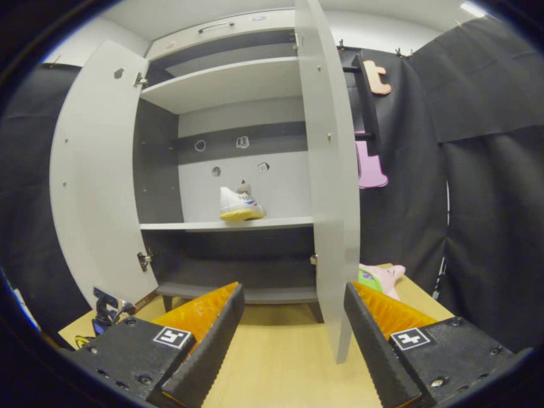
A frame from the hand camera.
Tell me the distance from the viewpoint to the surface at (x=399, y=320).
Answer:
0.077 meters
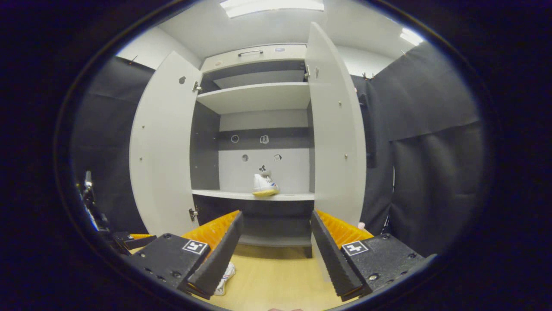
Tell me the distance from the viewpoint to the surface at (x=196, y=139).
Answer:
0.522 meters
